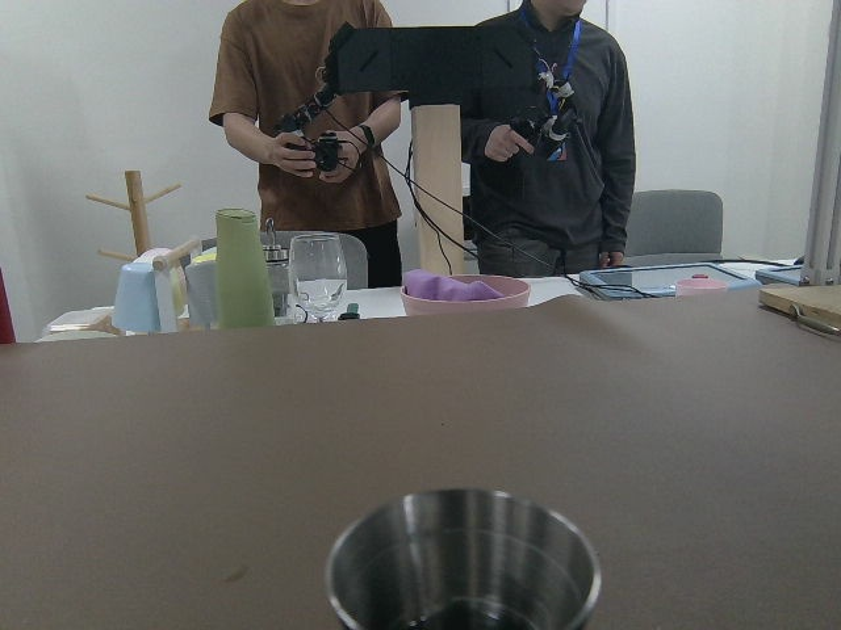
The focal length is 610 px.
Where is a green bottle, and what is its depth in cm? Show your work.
Position in the image: (243, 294)
Edges: (217, 269), (266, 266)
Apparent span = √((266 − 217)² + (269 − 266)²) = 49 px
Actual span ≈ 5.8 cm
Depth = focal length × actual span ÷ apparent span = 610 × 5.8 ÷ 49 = 72.2 cm
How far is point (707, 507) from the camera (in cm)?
32.3
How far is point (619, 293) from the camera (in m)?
1.149
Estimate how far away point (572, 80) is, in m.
1.644
